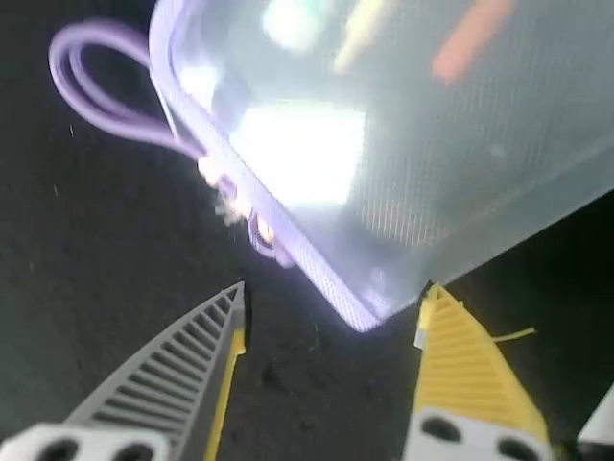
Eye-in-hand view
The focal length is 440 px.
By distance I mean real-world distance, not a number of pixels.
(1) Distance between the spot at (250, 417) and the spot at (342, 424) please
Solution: 6.9 cm.
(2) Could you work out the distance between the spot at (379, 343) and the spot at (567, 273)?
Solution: 7.9 cm.
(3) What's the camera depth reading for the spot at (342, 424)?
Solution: 21.0 cm.
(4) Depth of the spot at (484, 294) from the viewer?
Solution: 15.5 cm.
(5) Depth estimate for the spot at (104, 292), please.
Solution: 34.2 cm.
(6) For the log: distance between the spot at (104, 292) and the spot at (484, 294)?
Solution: 28.8 cm.
